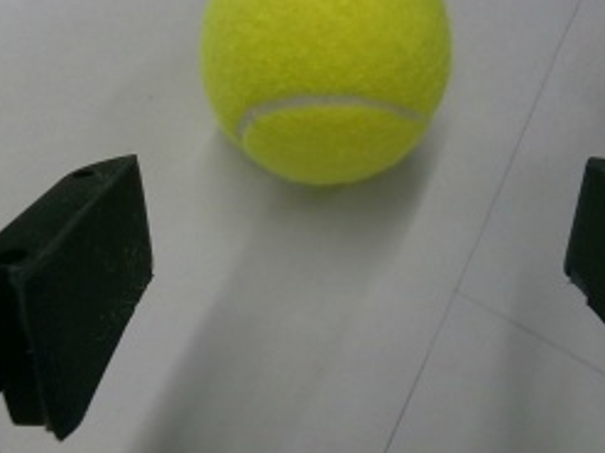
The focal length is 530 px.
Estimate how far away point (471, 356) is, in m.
0.150
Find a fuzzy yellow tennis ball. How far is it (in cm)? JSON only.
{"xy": [326, 42], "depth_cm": 11.5}
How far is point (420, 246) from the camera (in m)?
0.162
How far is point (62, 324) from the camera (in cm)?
7.4
